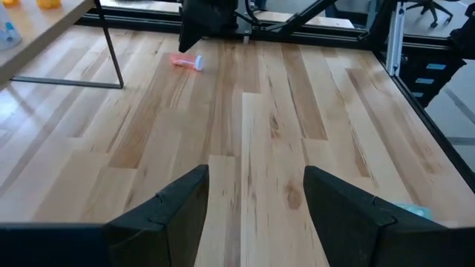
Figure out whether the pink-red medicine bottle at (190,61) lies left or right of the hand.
Left.
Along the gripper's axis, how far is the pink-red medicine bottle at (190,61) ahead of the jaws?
~39.7 centimeters.
